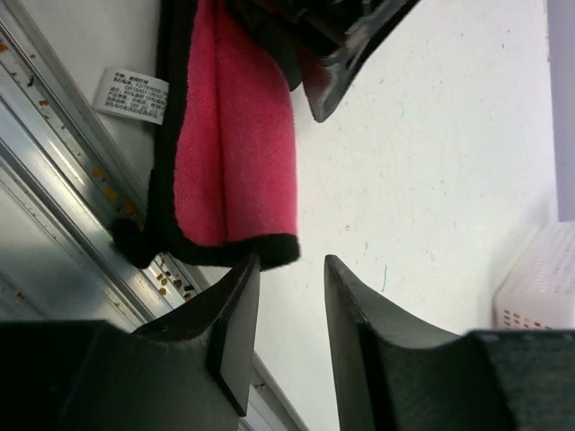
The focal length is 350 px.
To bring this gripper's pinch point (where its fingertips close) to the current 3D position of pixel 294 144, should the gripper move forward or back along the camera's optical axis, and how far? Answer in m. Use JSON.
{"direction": "forward", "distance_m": 0.032}

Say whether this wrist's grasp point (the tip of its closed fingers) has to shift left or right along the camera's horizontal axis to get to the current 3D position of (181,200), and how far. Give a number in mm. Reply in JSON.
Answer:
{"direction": "left", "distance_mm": 48}

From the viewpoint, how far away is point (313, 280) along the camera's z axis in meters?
0.258

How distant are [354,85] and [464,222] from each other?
0.818 feet

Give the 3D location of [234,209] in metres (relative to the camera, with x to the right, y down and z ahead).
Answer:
(-0.028, -0.005, 0.165)

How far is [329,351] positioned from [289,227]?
5.95 inches

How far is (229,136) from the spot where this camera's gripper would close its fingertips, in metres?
0.067

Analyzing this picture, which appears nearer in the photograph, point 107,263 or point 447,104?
point 107,263

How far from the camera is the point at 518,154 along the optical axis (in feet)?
1.760

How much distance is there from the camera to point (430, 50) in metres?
0.336

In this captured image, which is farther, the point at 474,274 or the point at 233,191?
the point at 474,274

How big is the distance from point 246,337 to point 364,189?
0.651 feet

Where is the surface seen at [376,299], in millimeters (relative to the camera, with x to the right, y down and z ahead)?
(23, 22, 98)

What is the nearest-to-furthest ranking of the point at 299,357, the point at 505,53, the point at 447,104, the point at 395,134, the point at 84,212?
the point at 84,212
the point at 299,357
the point at 395,134
the point at 447,104
the point at 505,53

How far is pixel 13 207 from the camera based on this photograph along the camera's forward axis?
0.136 metres

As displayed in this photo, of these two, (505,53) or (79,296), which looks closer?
(79,296)

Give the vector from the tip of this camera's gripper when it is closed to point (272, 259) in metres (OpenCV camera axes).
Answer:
(-0.009, 0.000, 0.017)

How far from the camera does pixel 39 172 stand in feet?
0.461

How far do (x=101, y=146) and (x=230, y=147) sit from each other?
58 mm

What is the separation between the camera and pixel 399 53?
0.302m

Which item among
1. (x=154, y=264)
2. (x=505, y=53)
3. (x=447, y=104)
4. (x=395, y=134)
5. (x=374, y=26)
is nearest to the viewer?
(x=374, y=26)

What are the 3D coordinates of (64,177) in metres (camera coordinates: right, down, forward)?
(-0.097, -0.018, 0.147)

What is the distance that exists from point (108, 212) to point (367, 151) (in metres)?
0.198

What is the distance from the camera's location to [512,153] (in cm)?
51.7

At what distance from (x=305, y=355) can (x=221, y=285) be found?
17.5cm

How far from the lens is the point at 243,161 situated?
16.4cm

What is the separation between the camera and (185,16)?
0.519 ft
